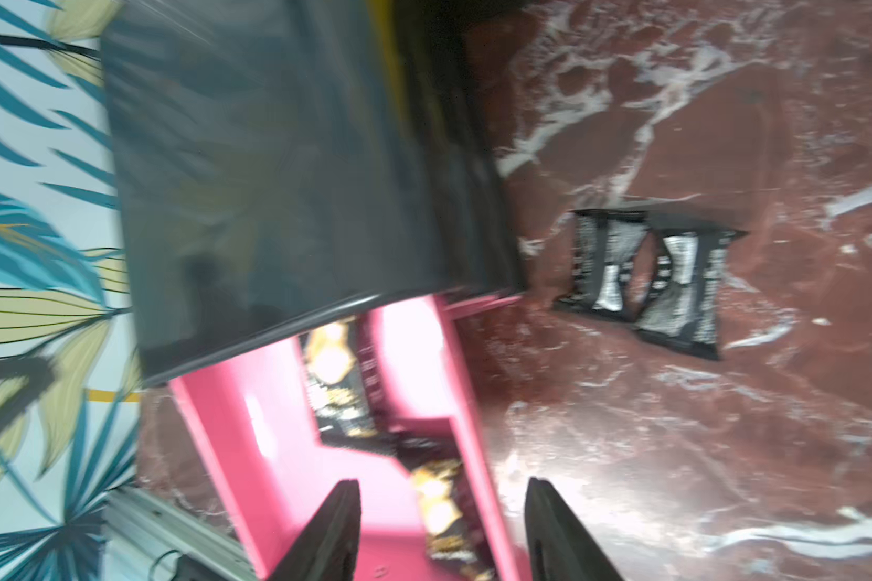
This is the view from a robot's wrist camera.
(1) To centre the black packet @ [612, 232] in a zoomed-in view, which direction should the view window pan, right or left?
Solution: Right.
(2) Suppose a robot must pull the black packet @ [612, 232], not push it, so it lines up with the image centre. Which side of the black packet @ [612, 232] should the gripper hold, left or right?
Solution: Left.
